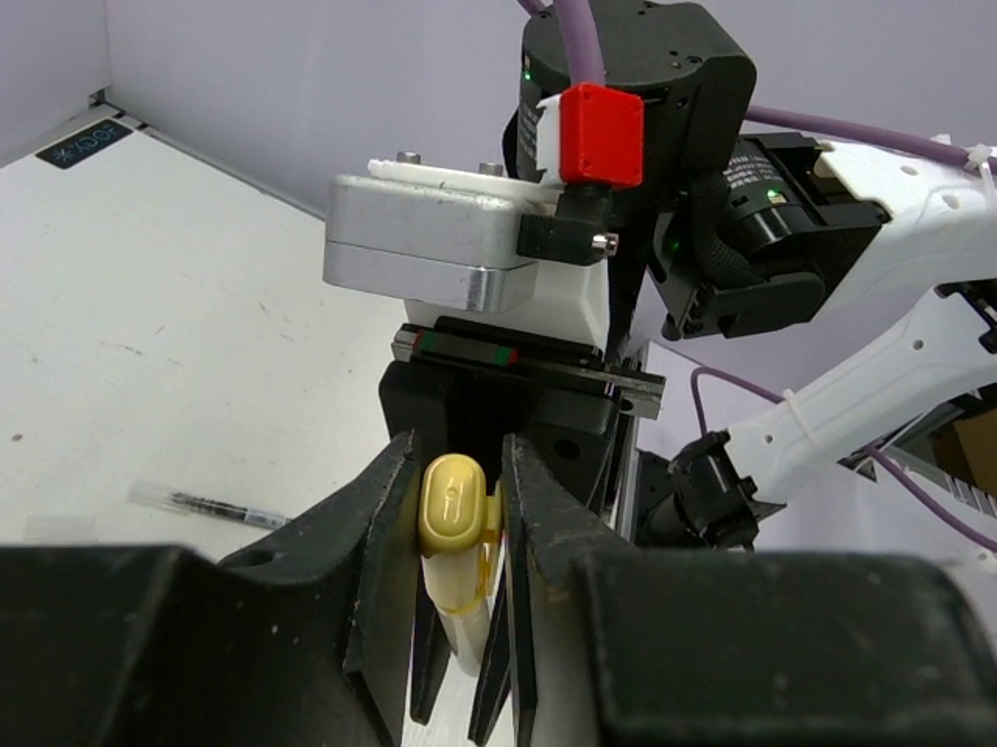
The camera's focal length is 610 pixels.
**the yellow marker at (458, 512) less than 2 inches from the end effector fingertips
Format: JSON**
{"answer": true}

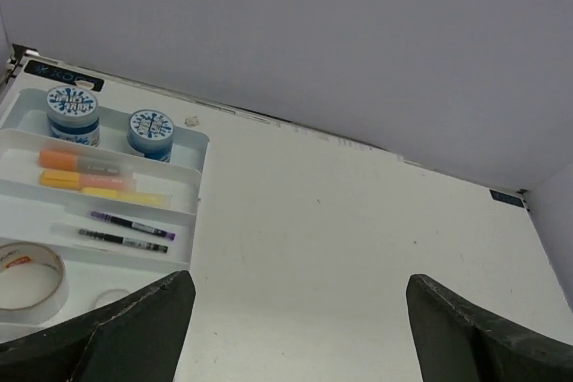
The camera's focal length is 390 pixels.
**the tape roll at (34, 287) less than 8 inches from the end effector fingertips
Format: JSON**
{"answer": false}

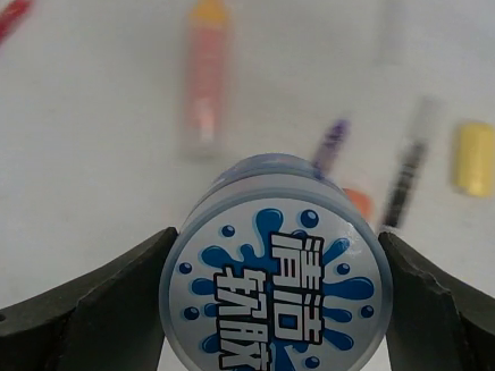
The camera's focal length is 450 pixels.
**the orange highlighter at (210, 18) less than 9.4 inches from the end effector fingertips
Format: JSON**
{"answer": true}

